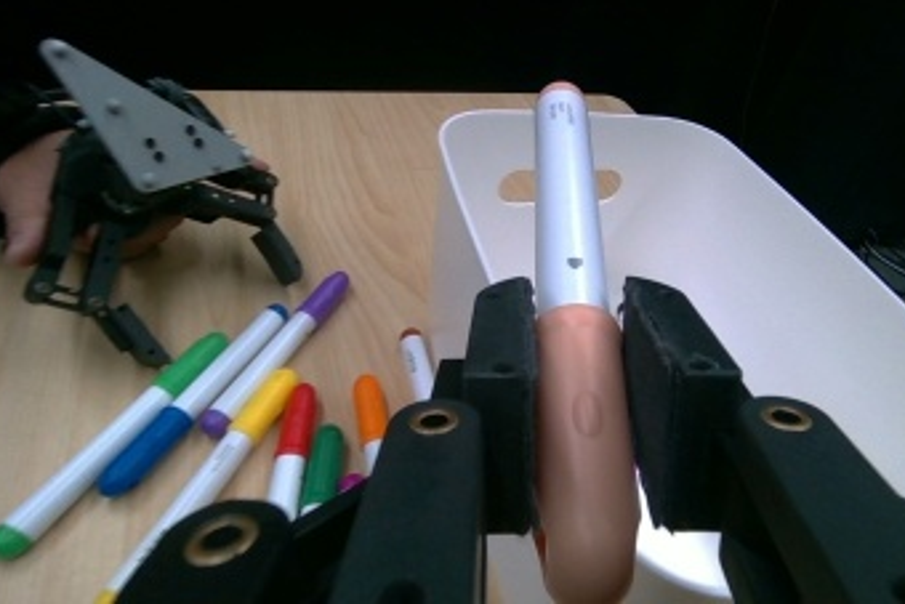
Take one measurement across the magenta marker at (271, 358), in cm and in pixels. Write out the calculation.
Real span ≈ 12.9 cm
Edge pixels: (205, 432), (346, 276)
Apparent span = √((346 − 205)² + (432 − 276)²) = 210 px
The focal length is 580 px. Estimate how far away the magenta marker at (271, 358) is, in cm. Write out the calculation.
Depth = focal length × real span ÷ apparent span = 580 × 12.9 ÷ 210 = 35.6 cm
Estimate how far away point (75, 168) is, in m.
0.29
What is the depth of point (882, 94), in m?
1.39
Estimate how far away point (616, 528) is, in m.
0.08
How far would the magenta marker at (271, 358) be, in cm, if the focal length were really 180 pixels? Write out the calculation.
Depth = focal length × real span ÷ apparent span = 180 × 12.9 ÷ 210 = 11.1 cm
